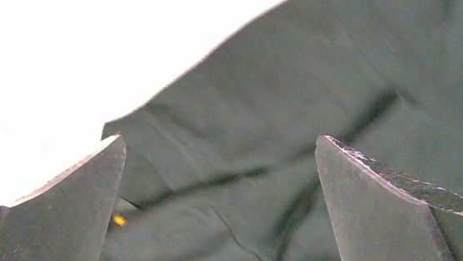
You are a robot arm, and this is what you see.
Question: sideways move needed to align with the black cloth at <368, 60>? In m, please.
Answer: right by 0.106 m

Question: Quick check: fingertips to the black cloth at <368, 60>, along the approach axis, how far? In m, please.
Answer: 0.091 m

